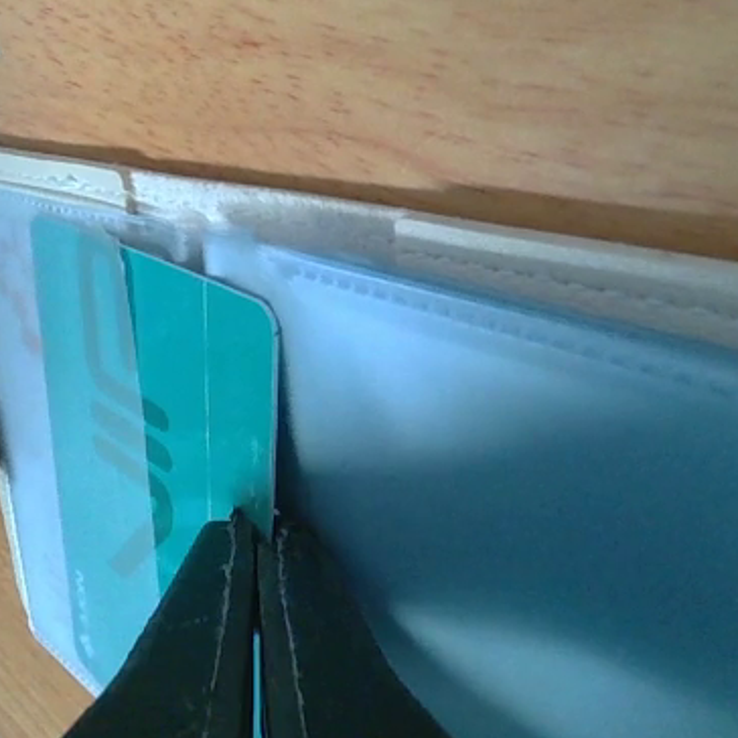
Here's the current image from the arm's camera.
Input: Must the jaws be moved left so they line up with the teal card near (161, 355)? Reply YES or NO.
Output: YES
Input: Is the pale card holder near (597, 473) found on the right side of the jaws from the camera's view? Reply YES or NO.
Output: YES
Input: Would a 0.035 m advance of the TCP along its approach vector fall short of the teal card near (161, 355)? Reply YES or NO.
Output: NO
